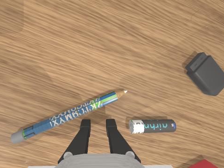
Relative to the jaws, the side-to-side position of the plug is 12.2 cm to the right.
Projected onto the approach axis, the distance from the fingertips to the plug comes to 1.4 cm.
